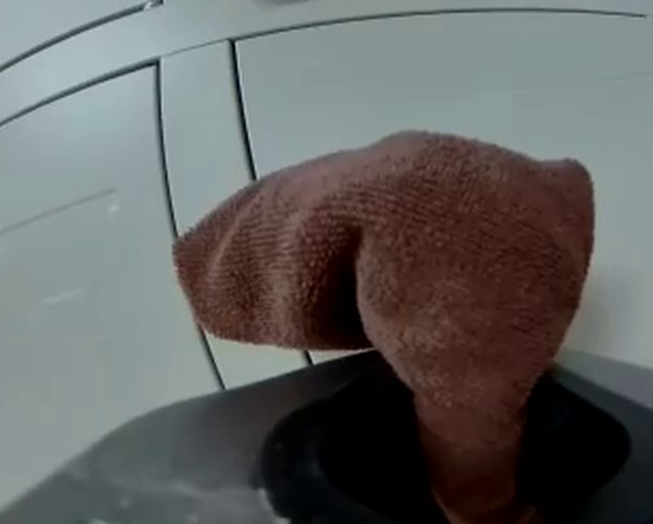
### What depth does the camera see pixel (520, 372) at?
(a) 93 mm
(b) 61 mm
b

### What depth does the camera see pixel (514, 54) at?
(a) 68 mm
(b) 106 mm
b

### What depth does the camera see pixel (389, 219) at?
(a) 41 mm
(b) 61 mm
b

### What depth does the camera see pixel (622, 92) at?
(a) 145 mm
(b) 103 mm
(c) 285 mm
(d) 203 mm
b

